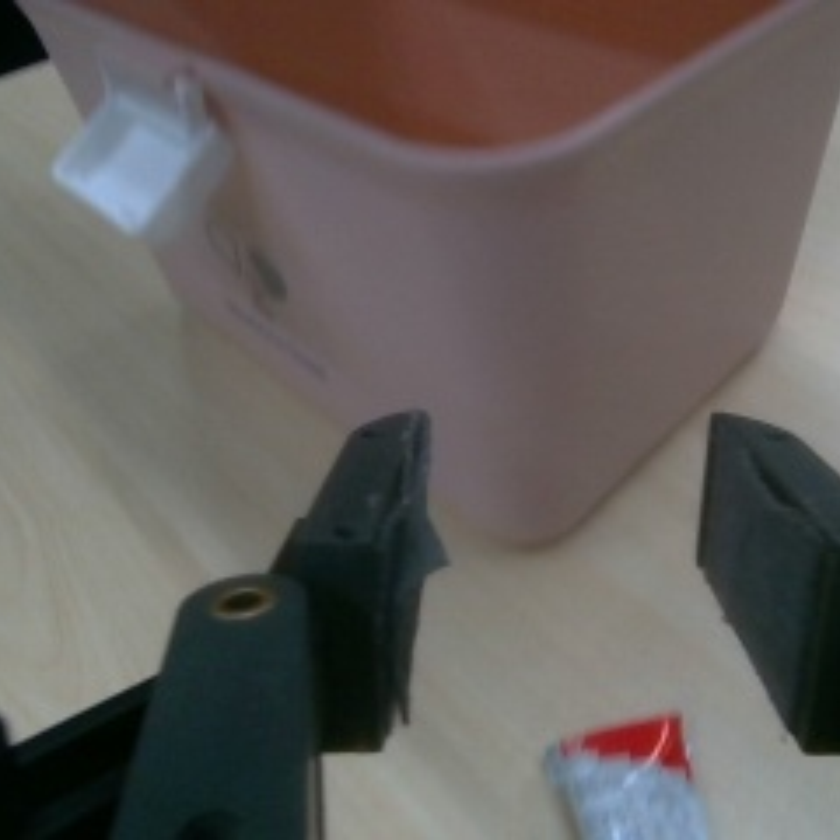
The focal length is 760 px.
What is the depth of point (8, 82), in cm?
50.3
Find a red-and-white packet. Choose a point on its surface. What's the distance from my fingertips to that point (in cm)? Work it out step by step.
Where the fingertips would meet: at (556, 464), depth: about 11.2 cm
Red-and-white packet: at (624, 785), depth: about 16.9 cm
Forward = object depth - fingertip depth = 16.9 - 11.2 = 5.7 cm
Right of the fingertips: about 2.0 cm
Down from the fingertips: about 7.5 cm
Distance = sqrt(forward^2 + right^2 + down^2) = sqrt(5.7^2 + 2.0^2 + 7.5^2) = 9.6 cm
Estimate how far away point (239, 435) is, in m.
0.268
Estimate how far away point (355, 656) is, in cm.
7.3
